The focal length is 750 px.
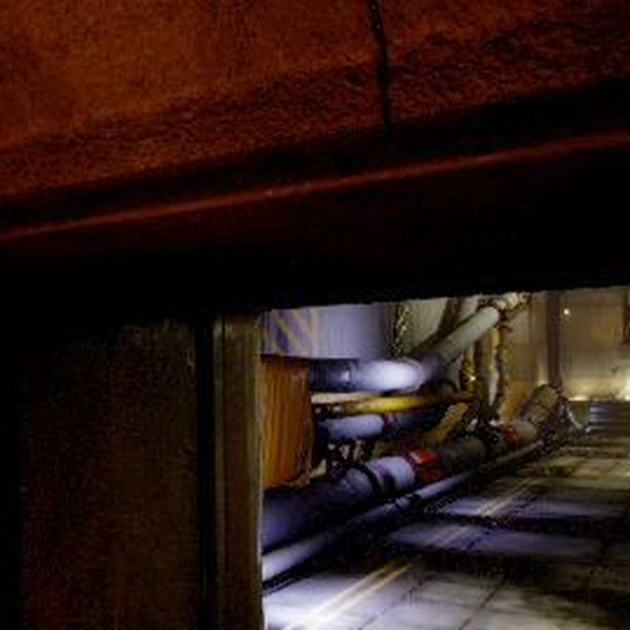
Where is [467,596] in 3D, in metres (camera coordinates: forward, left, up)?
(7.24, -1.47, -2.77)

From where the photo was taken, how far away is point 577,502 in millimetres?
12725

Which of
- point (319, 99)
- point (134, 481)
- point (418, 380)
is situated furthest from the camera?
point (418, 380)

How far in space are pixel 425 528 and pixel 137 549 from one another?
8543 mm

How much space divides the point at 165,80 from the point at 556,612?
675 centimetres

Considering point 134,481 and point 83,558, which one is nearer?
point 83,558

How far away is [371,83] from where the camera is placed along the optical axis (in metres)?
1.10

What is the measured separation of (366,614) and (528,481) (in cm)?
954

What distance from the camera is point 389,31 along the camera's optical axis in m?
1.08

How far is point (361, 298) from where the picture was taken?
2.95m

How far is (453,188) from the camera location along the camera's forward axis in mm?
1280

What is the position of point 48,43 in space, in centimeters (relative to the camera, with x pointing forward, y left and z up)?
(127, 45, 45)

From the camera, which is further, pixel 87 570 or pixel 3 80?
pixel 87 570

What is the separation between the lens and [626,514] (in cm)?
1162

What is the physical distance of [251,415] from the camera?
330 centimetres

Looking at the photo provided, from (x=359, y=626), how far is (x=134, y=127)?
19.4 ft

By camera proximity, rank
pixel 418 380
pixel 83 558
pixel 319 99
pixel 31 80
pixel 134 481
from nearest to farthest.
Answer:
1. pixel 319 99
2. pixel 31 80
3. pixel 83 558
4. pixel 134 481
5. pixel 418 380

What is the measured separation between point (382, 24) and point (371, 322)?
13.7 m

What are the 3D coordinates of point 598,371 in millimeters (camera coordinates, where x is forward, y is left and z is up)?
(31309, -11504, -2424)

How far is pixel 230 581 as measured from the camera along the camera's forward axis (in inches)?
121

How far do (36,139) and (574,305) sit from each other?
3252 cm

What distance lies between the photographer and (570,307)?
1260 inches
